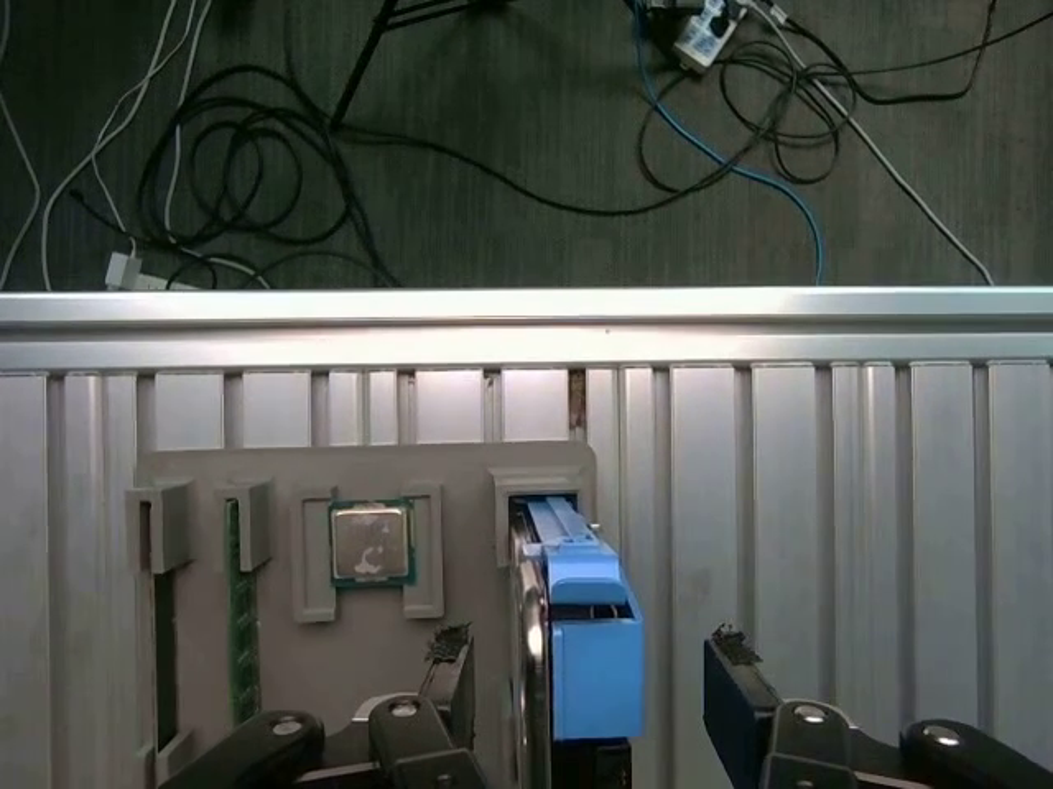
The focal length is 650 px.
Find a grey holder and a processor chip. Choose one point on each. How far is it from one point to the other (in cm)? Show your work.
Grey holder: pixel (446, 475), depth ≈ 29.4 cm
Processor chip: pixel (372, 543), depth ≈ 28.0 cm
Gap across the image ≈ 4.1 cm
Depth gap = 29.4 - 28.0 = 1.4 cm
Straight-line distance = √(gap across the image² + depth gap²) = √(4.1² + 1.4²) = 4.3 cm
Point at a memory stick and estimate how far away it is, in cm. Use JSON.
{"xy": [239, 609], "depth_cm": 27.0}
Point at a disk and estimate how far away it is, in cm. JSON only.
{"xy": [589, 615], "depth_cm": 14.7}
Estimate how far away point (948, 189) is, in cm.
117.0
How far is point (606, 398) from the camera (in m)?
0.31
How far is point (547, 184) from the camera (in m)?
1.13
